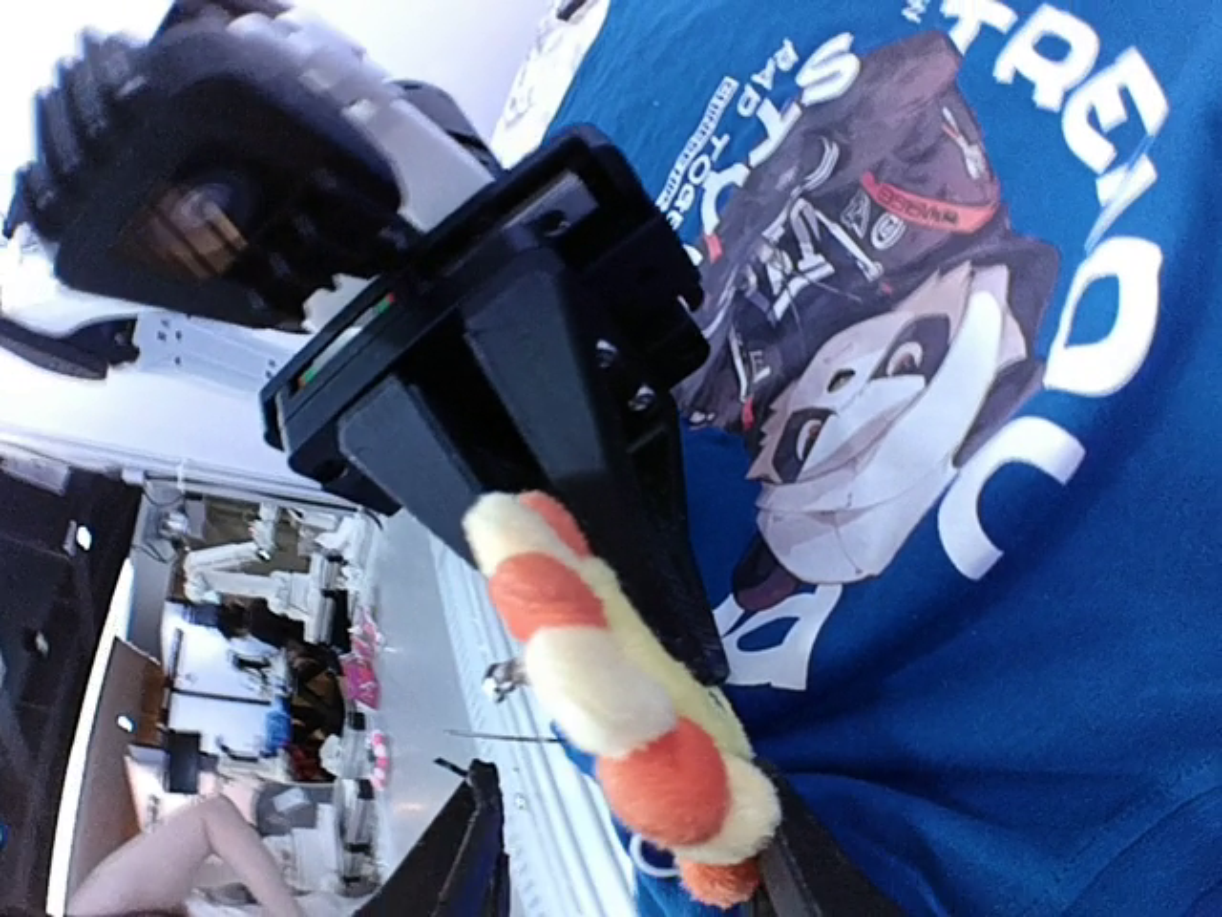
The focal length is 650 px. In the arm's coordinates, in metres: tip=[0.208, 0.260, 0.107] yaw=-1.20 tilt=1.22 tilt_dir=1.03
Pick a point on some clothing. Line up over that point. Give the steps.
Clothing: at (940, 209)
Spot straight below the gripper: (887, 752)
Error right in the picture ≈ 0.039 m
Error up in the picture ≈ 0.130 m
Picture right, in the arm's axes = (cos(yaw), sin(yaw)) = (cos(-1.20), sin(-1.20)) = (0.362, -0.932)
Picture up, in the arm's axes = (-sin(yaw), cos(yaw)) = (0.932, 0.362)
Move = error right · picture right + error up · picture up = 0.039 · (0.362, -0.932) + 0.130 · (0.932, 0.362) = (0.135, 0.011) m
New position = tip + move = (0.208, 0.260) + (0.135, 0.011) = (0.343, 0.271) m
Distance to move = √(0.135² + 0.011²) = 0.135 m
Lined up to begin with (within 0.02 m)? 0.135 ≥ 0.02, so no
